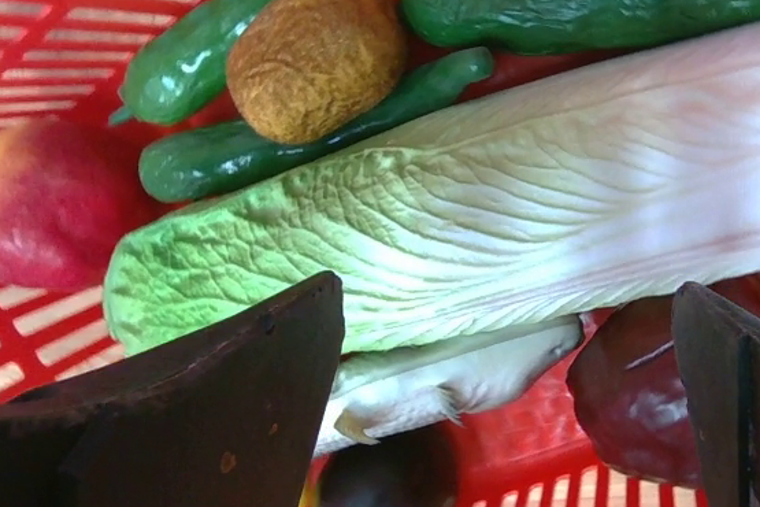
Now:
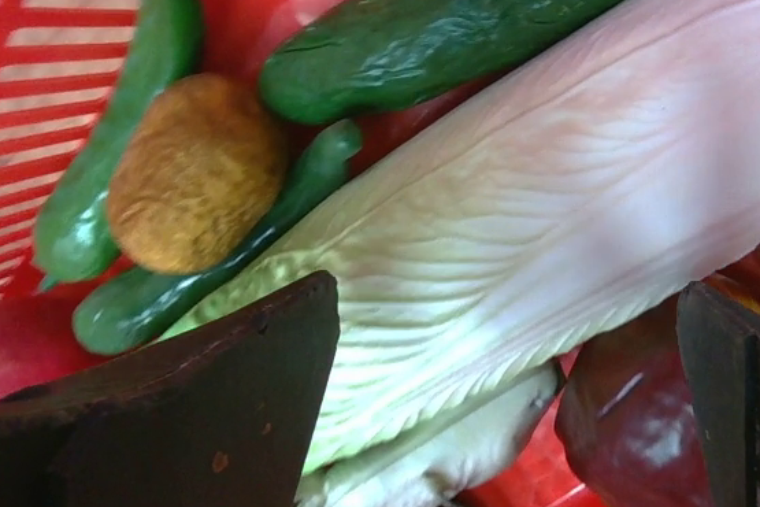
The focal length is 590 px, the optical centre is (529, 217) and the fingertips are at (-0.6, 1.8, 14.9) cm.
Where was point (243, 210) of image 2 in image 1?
[358, 100]
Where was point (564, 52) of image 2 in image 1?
[702, 48]
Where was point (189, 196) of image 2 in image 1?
[320, 71]
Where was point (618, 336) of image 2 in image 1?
[658, 305]
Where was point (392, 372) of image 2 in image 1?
[473, 274]
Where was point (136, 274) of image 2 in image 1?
[218, 132]
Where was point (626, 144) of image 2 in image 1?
[748, 134]
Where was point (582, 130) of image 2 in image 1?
[713, 113]
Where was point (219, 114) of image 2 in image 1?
[368, 8]
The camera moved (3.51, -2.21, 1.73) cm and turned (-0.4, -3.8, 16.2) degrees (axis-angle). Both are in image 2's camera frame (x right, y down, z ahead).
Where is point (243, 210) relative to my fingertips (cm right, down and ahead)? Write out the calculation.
In image 1: (358, 100)
Lens distortion: small
Corrected for the turn = (358, 100) rotated by (0.4, 3.8, -16.2) degrees = (373, 144)
Parallax in x = 373 − 243 = 130 px
Pixels from centre = 373 − 529 = -156 px
Depth = (focal length × move right − pixels from centre × move ahead) ÷ parallax = (590 × 3.51 − (-156) × 1.73) ÷ 130 = (2070.9 − (-269.88)) ÷ 130 = 2340.78 ÷ 130 = 18.0 cm
Right of the camera = (x − centre x) × depth ÷ focal length = (243 − 529) × 18.0 ÷ 590 = -8.7 cm
Down from the camera = (y − centre y) × depth ÷ focal length = (210 − 217) × 18.0 ÷ 590 = -0.2 cm
Offset = (right, down, depth) − fingertips = (-8.7, -0.2, 18.0) − (-0.6, 1.8, 14.9) = (-8.1, -2.0, 3.1) cm
Would closing now pinch that exact spot? no
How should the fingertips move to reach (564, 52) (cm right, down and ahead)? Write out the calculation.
In image 1: (702, 48)
Lens distortion: small
Corrected for the turn = (702, 48) rotated by (0.4, 3.8, -16.2) degrees = (689, -8)
Parallax in x = 689 − 564 = 125 px
Pixels from centre = 689 − 529 = 160 px
Depth = (focal length × move right − pixels from centre × move ahead) ÷ parallax = (590 × 3.51 − 160 × 1.73) ÷ 125 = (2070.9 − 276.8) ÷ 125 = 1794.1 ÷ 125 = 14.4 cm
Right of the camera = (x − centre x) × depth ÷ focal length = (564 − 529) × 14.4 ÷ 590 = 0.9 cm
Down from the camera = (y − centre y) × depth ÷ focal length = (52 − 217) × 14.4 ÷ 590 = -4.0 cm
Offset = (right, down, depth) − fingertips = (0.9, -4.0, 14.4) − (-0.6, 1.8, 14.9) = (1.5, -5.8, -0.5) cm
Would closing now pinch that exact spot? no
